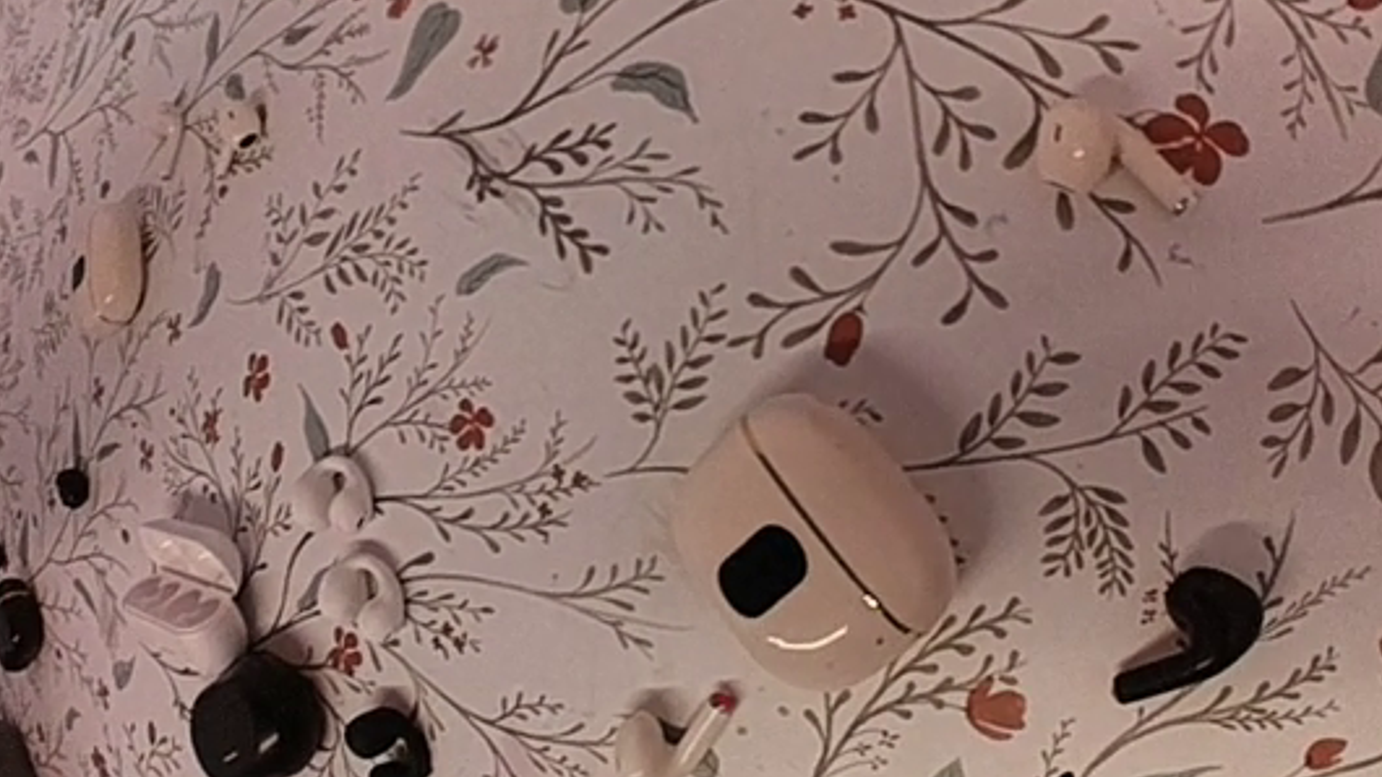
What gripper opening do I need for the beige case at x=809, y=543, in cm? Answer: approximately 5.1 cm
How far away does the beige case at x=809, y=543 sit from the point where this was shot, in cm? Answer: approximately 15.3 cm
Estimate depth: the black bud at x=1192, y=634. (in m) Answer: approximately 0.140 m
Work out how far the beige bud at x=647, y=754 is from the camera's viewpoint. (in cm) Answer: approximately 17.9 cm
